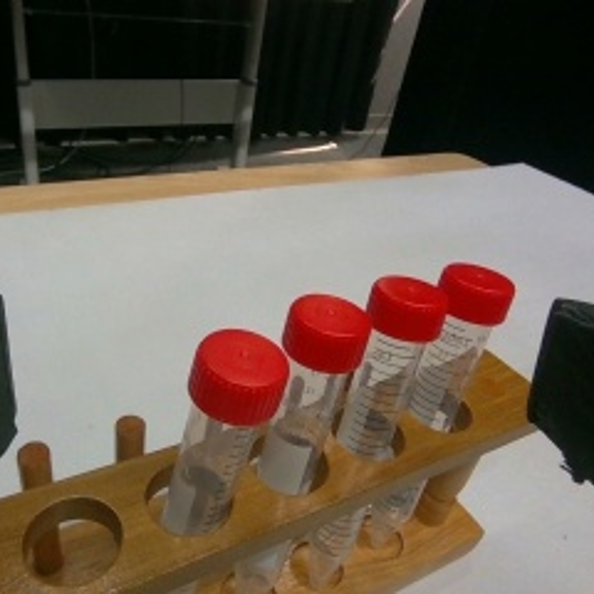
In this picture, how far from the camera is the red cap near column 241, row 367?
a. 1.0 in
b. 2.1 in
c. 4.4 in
c

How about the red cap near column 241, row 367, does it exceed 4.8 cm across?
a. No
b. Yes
a

